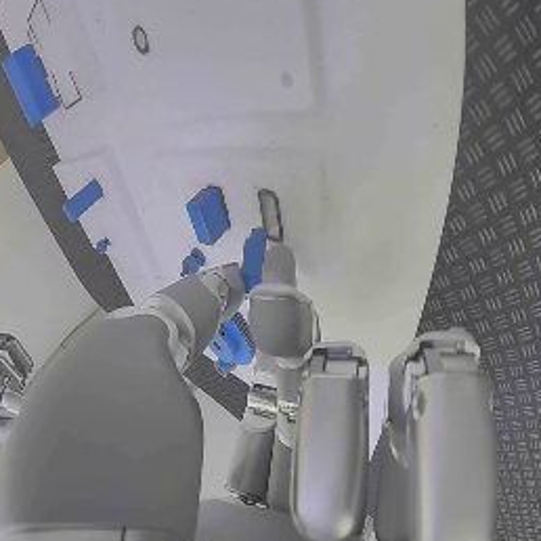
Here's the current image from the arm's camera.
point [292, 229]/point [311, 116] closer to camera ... Point [311, 116].
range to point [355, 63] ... 9.1 cm.
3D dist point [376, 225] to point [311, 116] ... 4.4 cm.
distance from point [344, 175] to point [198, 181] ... 8.7 cm.
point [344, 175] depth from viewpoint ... 11.5 cm.
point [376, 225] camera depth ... 11.8 cm.
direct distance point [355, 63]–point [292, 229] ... 6.8 cm.
